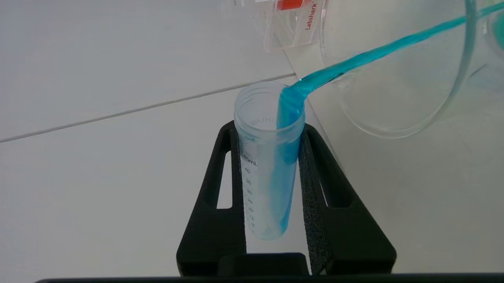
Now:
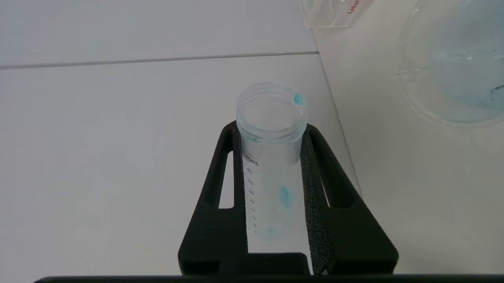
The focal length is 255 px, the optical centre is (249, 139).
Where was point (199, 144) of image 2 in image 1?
[178, 191]
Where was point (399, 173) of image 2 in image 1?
[401, 188]
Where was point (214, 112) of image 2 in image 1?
[191, 154]
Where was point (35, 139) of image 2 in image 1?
[14, 213]
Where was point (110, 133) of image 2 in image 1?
[87, 193]
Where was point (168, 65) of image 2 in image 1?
[142, 116]
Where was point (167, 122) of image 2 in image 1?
[144, 173]
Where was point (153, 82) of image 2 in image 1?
[128, 135]
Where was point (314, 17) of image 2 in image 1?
[271, 40]
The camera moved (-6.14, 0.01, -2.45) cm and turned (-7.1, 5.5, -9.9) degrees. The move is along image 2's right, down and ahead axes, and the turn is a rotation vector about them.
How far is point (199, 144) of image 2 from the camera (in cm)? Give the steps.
Match in image 1: (178, 191)
Lens distortion: small
With the camera's turn undone = (178, 191) rotated by (7.1, -5.5, 9.9) degrees = (147, 145)
Parallax in x = 147 - 199 = -52 px
Pixels from centre = 147 - 249 = -102 px
Depth = (focal length · move right - pixels from centre · move ahead) / parallax = (255 · (-6.14) - (-102) · (-2.45)) / (-52) = (-1565.7 - 249.9) / (-52) = -1815.6 / (-52) = 34.9 cm
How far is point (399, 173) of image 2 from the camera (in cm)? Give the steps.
Match in image 1: (401, 188)
Lens distortion: small
With the camera's turn undone = (401, 188) rotated by (7.1, -5.5, 9.9) degrees = (360, 176)
Parallax in x = 360 - 399 = -39 px
Pixels from centre = 360 - 249 = 111 px
Depth = (focal length · move right - pixels from centre · move ahead) / parallax = (255 · (-6.14) - 111 · (-2.45)) / (-39) = (-1565.7 - (-271.95)) / (-39) = -1293.75 / (-39) = 33.2 cm
